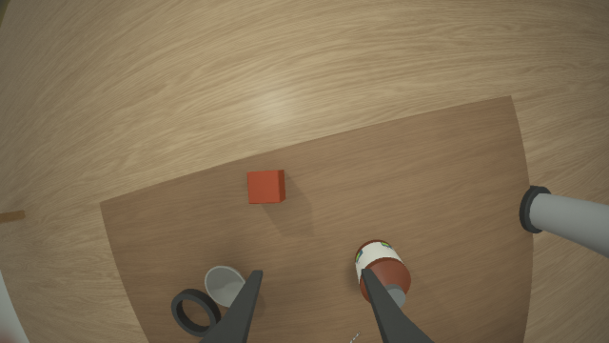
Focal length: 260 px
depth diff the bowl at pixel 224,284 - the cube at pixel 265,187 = 5.6 cm
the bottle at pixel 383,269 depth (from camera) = 28.5 cm
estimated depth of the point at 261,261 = 41.0 cm
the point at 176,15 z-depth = 108.4 cm
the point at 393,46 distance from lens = 97.1 cm
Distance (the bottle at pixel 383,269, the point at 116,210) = 52.7 cm
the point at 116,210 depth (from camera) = 44.5 cm
